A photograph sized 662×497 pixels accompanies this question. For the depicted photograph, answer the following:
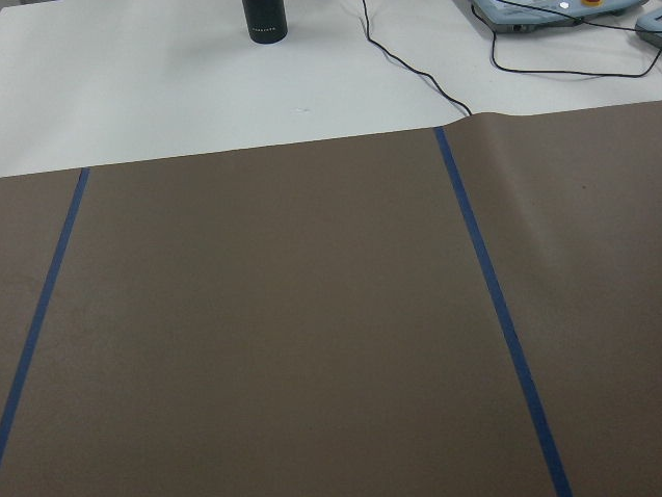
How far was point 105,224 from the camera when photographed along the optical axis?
49.5cm

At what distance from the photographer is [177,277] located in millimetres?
448

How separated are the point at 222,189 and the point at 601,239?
371 mm

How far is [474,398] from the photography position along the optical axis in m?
0.360

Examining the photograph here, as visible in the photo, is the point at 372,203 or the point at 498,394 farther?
the point at 372,203

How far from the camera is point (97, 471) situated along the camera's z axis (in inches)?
13.72

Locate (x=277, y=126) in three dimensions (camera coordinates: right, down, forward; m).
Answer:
(-0.080, -0.185, 0.733)

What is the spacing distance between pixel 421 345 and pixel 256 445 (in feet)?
0.484

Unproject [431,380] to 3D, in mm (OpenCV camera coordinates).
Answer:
(77, 101, 370)

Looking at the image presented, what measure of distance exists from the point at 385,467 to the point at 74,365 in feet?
0.870

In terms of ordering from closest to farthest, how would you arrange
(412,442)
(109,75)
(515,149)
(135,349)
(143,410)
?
(412,442)
(143,410)
(135,349)
(515,149)
(109,75)

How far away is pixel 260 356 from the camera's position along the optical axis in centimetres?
39.4

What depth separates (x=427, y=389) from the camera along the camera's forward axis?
367 mm

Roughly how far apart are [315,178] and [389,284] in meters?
0.152

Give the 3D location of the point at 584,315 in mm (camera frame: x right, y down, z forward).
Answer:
(207, 55, 393)

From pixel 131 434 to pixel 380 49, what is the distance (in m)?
0.720

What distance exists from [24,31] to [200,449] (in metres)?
1.001

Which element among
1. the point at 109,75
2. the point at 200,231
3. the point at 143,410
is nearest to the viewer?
the point at 143,410

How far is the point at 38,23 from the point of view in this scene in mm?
990

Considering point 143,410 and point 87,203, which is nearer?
point 143,410

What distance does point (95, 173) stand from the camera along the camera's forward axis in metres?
0.543

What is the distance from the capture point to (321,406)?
0.365 meters
